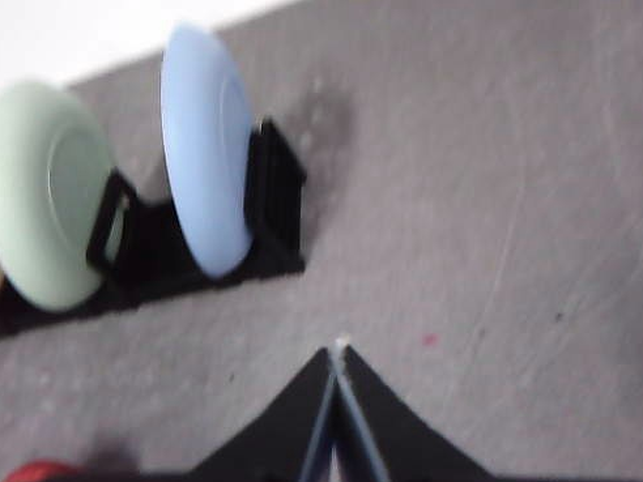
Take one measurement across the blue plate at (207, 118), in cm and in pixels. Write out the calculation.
Real size ≈ 17.4 cm
Edge pixels: (206, 32), (206, 273)
Size in the image = 273 - 32 = 241 px
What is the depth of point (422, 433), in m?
0.09
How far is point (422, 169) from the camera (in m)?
0.51
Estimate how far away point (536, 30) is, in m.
0.56
